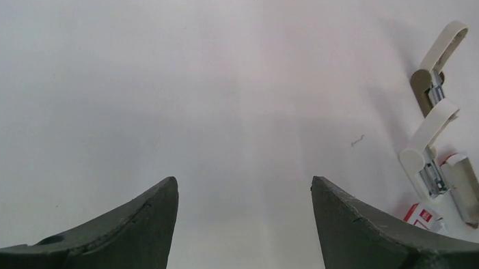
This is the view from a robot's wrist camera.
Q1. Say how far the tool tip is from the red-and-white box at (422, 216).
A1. The gap is 0.218 metres.

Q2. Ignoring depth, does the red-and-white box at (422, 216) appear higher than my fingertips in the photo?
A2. No.

